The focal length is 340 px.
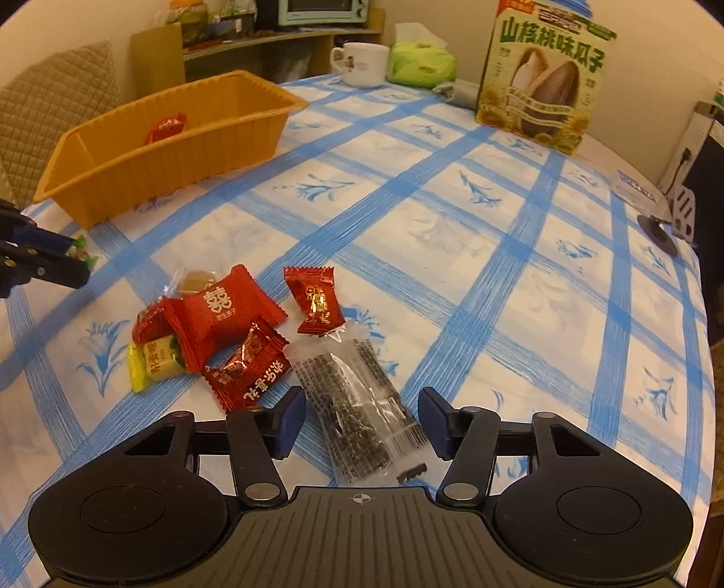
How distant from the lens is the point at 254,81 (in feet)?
1.074

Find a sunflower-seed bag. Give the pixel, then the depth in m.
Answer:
(543,81), 0.370 m

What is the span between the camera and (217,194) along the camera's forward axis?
0.897ft

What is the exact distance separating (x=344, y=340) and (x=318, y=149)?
0.258 metres

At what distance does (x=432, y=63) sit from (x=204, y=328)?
2.148ft

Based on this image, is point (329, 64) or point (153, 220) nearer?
point (153, 220)

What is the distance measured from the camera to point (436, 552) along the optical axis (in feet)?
0.137

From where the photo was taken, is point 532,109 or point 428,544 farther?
point 532,109

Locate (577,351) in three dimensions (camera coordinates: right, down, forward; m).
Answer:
(0.156, 0.028, 0.208)

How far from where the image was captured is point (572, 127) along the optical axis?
0.411m

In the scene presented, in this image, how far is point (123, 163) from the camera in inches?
8.19

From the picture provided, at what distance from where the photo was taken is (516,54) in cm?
34.9

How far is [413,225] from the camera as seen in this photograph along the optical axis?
26.9cm

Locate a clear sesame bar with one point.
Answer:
(357, 407)

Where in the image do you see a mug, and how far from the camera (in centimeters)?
[362,63], 47.2 centimeters

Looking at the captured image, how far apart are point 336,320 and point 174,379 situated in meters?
0.101

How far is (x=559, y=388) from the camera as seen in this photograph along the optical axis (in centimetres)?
18.8

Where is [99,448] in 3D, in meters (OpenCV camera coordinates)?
(-0.146, 0.076, 0.136)

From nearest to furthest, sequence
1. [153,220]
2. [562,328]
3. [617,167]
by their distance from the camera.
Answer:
[562,328] < [153,220] < [617,167]

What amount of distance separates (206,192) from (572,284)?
1.110ft
